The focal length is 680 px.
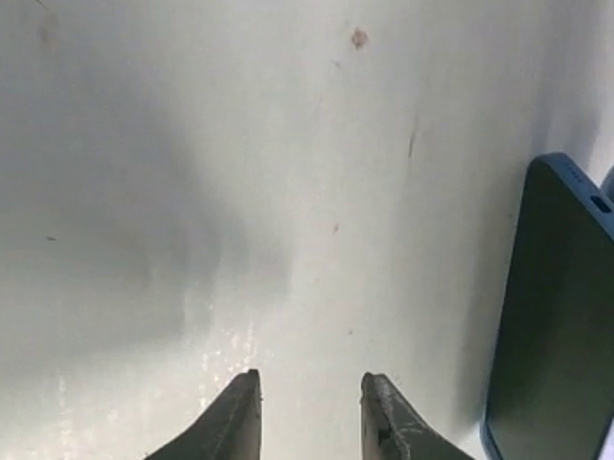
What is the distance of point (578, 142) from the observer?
233 millimetres

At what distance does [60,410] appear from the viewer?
144mm

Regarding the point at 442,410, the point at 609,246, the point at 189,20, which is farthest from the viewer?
the point at 442,410

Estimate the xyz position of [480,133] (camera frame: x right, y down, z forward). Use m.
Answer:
(0.049, -0.027, 0.194)

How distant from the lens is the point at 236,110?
0.452 feet

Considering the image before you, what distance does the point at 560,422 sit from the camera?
228mm

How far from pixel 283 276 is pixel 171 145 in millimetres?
51

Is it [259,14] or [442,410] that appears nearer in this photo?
[259,14]

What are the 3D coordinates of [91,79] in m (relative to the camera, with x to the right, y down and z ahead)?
(-0.036, -0.025, 0.116)

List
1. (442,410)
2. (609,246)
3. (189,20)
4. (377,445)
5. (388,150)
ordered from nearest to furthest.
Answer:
(377,445)
(189,20)
(388,150)
(609,246)
(442,410)

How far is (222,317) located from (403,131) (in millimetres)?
64

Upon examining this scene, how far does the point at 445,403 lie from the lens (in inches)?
10.58

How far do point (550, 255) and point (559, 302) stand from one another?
0.016 metres

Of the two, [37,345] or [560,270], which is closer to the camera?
[37,345]

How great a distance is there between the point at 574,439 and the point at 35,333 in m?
0.176

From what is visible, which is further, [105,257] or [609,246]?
[609,246]

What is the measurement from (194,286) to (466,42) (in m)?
0.089

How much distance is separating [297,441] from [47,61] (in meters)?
0.143

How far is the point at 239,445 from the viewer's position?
0.106 meters

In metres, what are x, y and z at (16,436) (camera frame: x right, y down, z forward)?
(-0.061, 0.043, 0.140)

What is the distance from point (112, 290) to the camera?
0.138 metres

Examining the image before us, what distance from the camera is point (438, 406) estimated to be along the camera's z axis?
26.6 centimetres

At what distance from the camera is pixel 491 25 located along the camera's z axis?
0.175m
